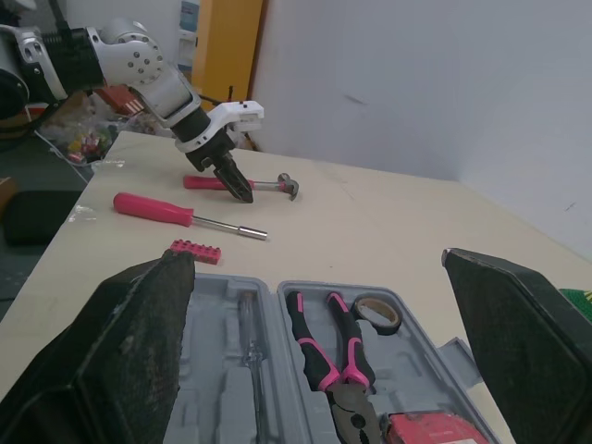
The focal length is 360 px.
For this image, determine the depth of the spot at pixel 42,103.
(a) 36cm (b) 262cm (c) 135cm (d) 69cm
a
How far into the scene is the spot at pixel 467,385, counting from the camera?
(a) 50cm (b) 26cm
b
Tell me the distance between the camera and the spot at pixel 183,173.
(a) 101cm (b) 53cm
b
